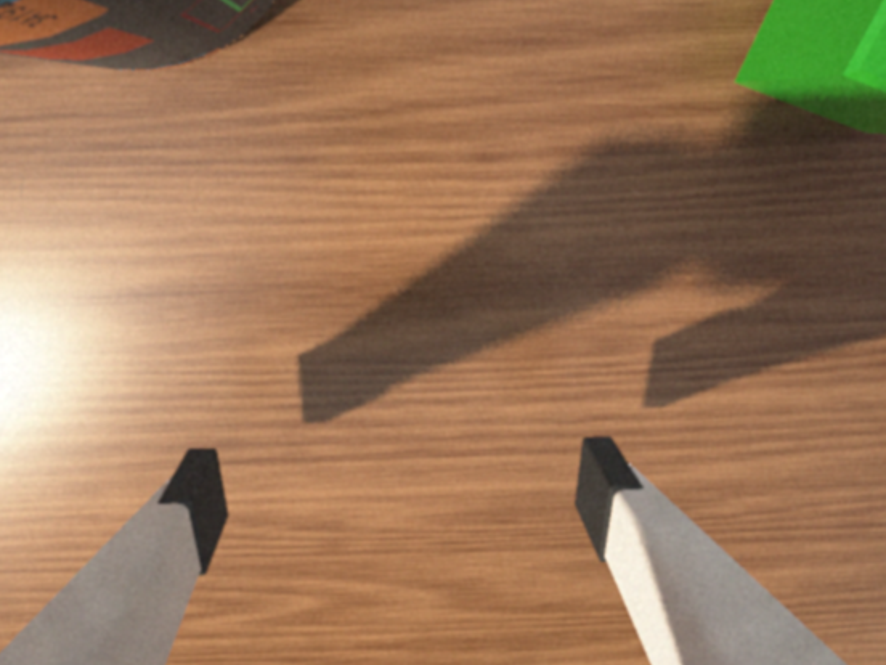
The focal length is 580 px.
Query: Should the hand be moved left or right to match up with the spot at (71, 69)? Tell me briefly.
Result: Left, as far as I can tell.
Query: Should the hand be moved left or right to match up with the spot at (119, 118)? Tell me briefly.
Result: Left, as far as I can tell.
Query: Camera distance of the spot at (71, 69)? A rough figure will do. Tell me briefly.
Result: 12 centimeters or so.
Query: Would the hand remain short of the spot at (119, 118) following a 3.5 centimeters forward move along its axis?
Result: No.
